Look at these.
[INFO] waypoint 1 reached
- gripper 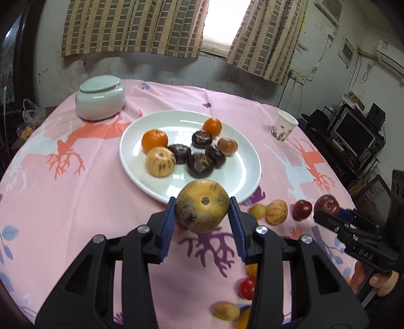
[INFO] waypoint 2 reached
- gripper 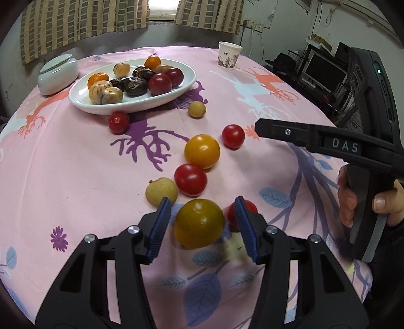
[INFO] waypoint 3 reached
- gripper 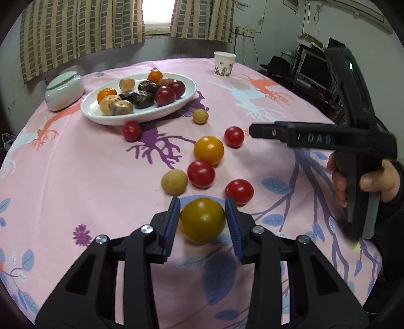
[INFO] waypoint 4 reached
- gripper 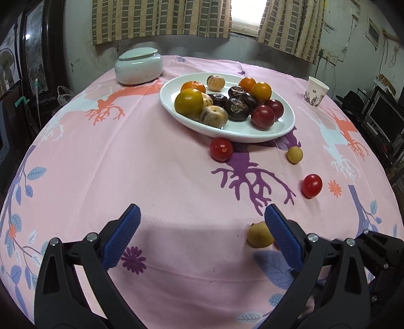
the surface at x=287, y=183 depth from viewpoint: 184 mm
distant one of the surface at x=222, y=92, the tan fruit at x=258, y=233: the surface at x=222, y=92
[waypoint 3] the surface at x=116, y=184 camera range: 165 mm
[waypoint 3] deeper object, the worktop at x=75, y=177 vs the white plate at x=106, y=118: the white plate
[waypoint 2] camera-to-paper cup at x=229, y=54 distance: 364 mm
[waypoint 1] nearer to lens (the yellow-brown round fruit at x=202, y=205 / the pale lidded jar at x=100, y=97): the yellow-brown round fruit
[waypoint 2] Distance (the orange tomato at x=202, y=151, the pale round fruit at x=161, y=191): 54 mm
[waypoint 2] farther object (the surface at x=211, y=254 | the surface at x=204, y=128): the surface at x=204, y=128
